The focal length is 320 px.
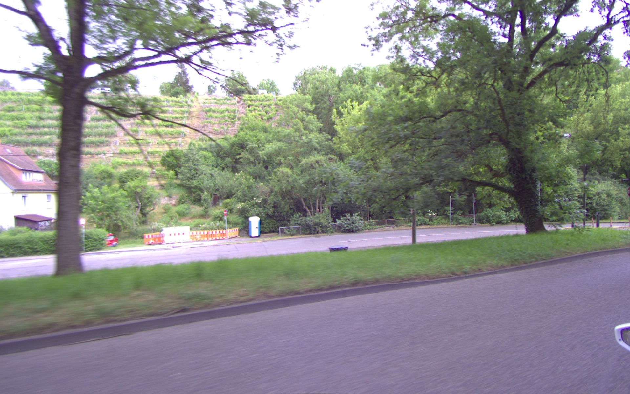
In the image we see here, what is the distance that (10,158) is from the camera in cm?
3564

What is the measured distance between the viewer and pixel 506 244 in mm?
8587

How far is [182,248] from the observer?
87.6 feet

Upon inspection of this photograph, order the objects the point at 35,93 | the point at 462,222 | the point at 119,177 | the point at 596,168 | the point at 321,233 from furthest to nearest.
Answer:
the point at 119,177, the point at 596,168, the point at 462,222, the point at 321,233, the point at 35,93

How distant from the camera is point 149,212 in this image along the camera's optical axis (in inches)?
1600

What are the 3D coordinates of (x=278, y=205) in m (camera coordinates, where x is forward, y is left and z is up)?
(38.52, 4.65, -0.73)

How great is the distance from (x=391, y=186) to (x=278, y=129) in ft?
97.8

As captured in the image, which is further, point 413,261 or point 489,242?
point 489,242

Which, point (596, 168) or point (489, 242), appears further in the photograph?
point (596, 168)

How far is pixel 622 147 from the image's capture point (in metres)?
35.7

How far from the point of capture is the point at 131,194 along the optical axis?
3755 centimetres

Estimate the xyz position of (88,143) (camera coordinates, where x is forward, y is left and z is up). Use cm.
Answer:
(6146, 4353, 1017)

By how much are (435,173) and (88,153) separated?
65447 mm

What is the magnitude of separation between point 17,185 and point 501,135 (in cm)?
4354

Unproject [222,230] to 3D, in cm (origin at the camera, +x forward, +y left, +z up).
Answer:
(3537, 1035, -331)

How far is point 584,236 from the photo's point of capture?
430 inches

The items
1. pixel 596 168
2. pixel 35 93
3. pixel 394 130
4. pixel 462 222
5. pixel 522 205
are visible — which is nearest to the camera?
pixel 35 93

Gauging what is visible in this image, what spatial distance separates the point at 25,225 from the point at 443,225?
132ft

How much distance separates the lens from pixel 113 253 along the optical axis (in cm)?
2555

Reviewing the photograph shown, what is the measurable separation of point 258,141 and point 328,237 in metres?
28.2

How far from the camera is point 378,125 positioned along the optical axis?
1098 cm

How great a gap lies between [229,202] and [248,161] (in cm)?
1117

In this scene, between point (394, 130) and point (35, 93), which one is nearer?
point (35, 93)
